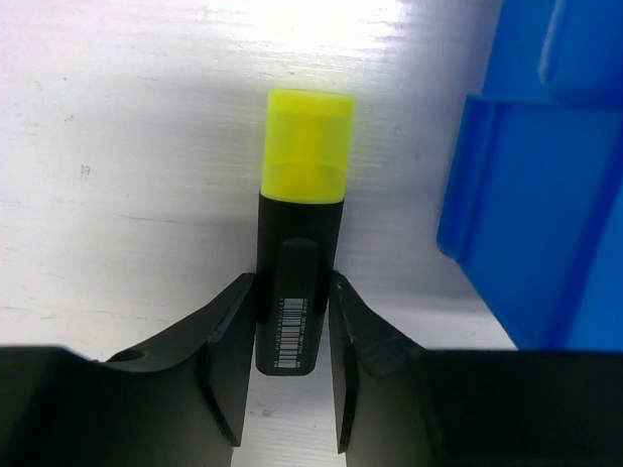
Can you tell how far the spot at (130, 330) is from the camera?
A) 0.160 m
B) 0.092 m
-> A
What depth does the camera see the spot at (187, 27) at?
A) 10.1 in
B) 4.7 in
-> B
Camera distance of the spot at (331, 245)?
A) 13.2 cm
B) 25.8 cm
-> A
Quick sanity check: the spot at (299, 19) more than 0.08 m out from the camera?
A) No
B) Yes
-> B
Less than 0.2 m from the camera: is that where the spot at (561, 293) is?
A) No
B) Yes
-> B
